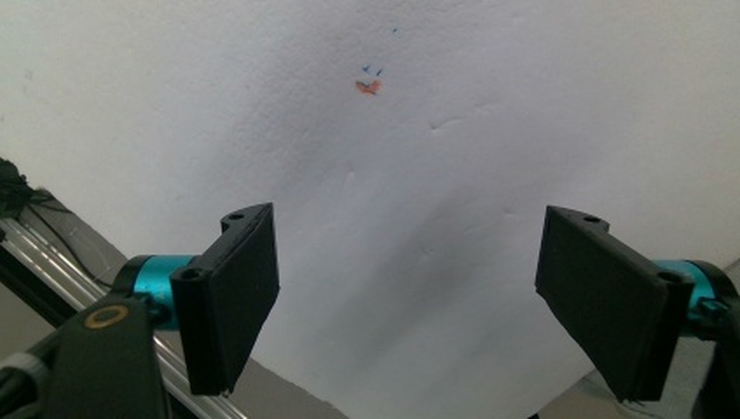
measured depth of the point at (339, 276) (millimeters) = 160
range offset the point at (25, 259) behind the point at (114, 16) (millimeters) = 866
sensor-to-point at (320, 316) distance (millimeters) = 166
